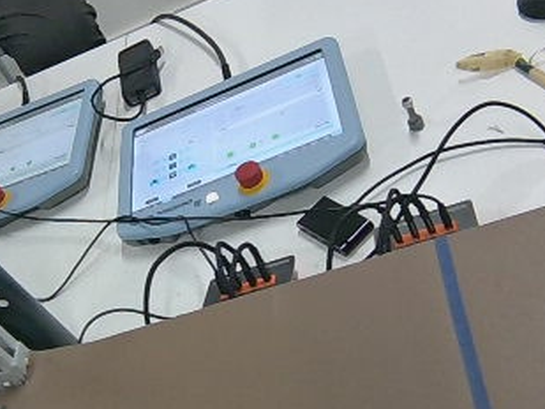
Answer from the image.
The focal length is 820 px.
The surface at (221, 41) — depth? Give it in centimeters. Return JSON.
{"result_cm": 115.3}

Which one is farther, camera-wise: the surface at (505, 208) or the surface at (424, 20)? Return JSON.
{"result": "surface at (424, 20)"}

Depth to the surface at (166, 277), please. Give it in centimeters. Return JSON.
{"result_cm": 87.5}

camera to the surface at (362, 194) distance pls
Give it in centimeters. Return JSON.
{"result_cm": 84.2}

